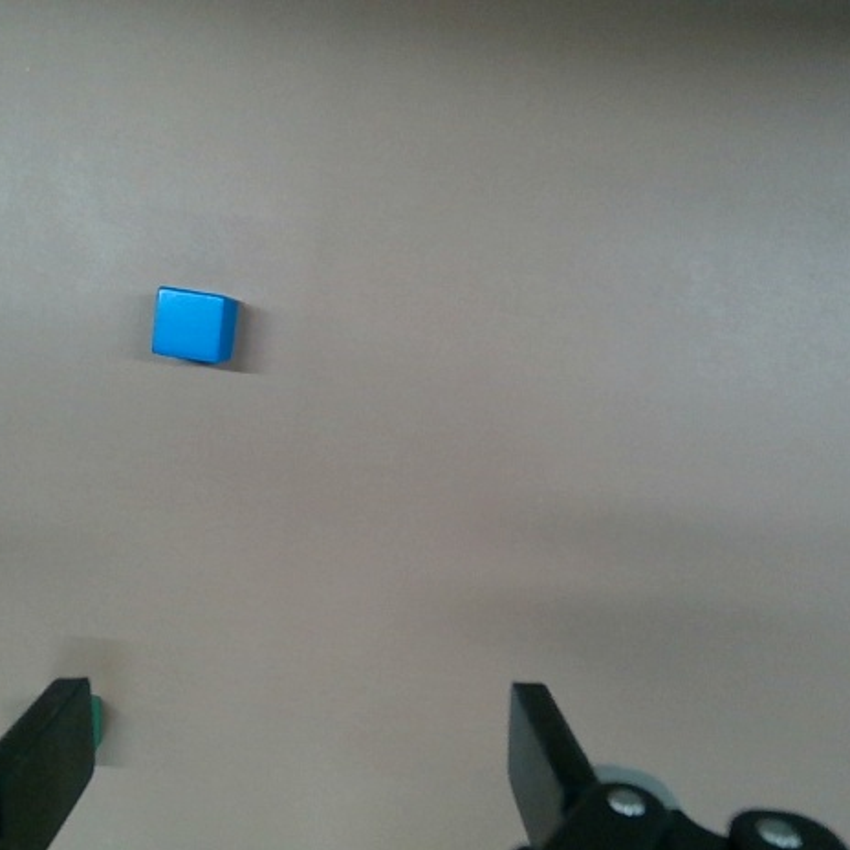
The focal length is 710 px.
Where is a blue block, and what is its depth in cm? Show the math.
Pixel: (195, 325)
Endpoints: (155, 320), (235, 330)
Span in pixels = sqrt((235 - 155)^2 + (330 - 320)^2) = 81 px
Real span ≈ 5.9 cm
Distance = focal length * real span / span in pixels = 710 * 5.9 / 81 = 51.7 cm
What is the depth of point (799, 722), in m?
0.60
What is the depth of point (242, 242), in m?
0.55
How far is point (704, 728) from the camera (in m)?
0.60
